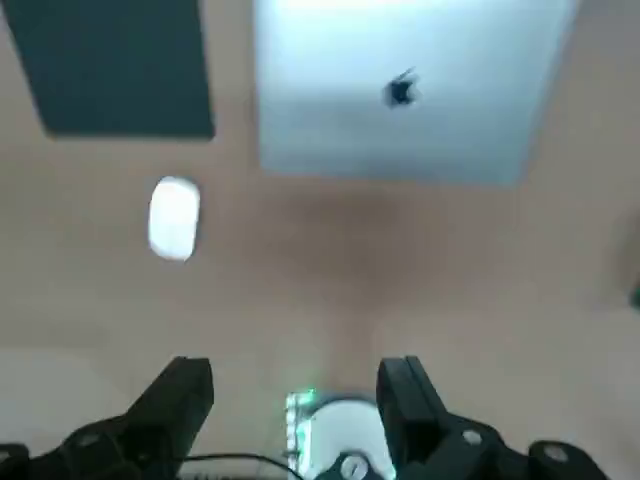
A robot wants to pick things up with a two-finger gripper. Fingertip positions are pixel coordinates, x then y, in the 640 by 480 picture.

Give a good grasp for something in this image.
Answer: [[146, 210], [207, 224]]

